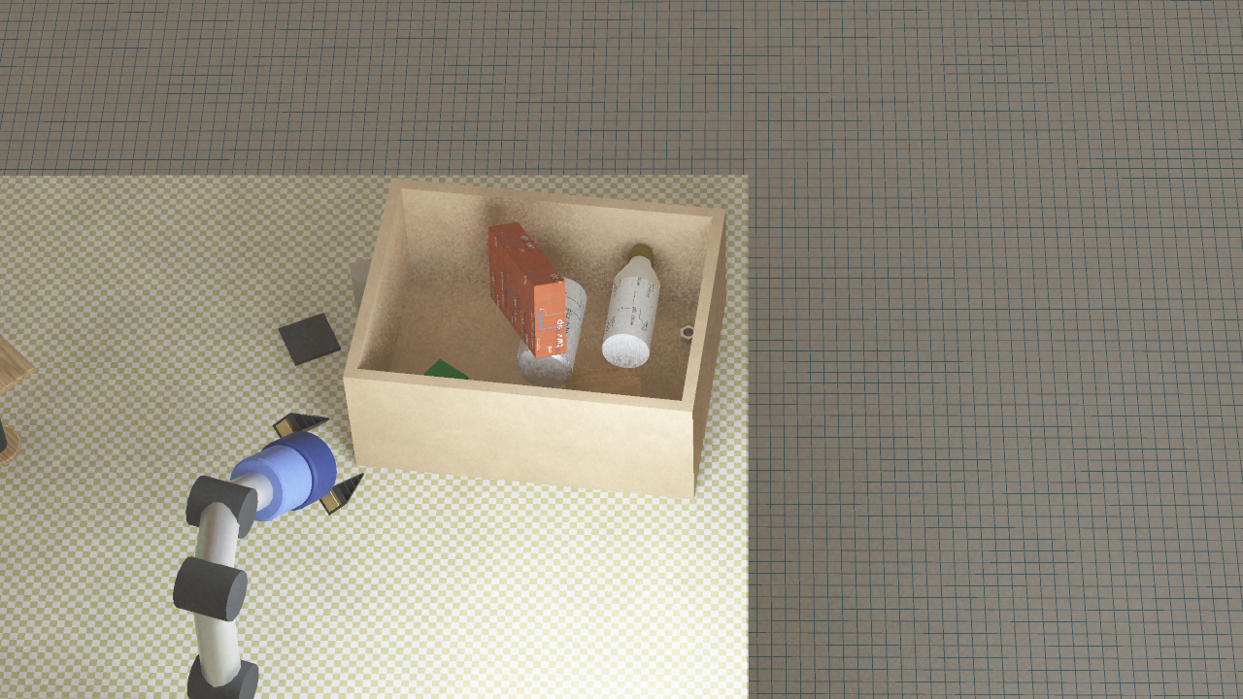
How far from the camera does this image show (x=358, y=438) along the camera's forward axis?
151.39 inches

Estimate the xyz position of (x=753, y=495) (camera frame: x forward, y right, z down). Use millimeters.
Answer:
(4595, 183, 203)

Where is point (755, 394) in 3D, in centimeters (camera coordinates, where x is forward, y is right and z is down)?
(470.3, 19.1, 6.4)

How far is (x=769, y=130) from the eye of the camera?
5.01m

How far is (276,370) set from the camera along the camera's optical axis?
3.98m

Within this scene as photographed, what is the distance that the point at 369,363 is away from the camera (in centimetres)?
383.3

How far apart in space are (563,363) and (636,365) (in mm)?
95

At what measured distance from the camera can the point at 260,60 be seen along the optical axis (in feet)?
16.82

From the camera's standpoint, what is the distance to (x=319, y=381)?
3.97m

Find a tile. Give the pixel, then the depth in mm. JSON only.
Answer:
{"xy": [309, 339], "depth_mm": 4000}

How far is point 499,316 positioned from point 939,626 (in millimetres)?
833

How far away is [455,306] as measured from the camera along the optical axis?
4028mm

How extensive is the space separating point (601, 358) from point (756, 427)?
2.408 feet

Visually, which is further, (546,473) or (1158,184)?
(1158,184)

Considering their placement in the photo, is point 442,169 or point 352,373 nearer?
point 352,373

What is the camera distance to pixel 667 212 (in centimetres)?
389.2

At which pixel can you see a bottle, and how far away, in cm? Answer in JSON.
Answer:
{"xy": [632, 312], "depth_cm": 383.6}

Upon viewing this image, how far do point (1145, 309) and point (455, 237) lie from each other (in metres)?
1.25
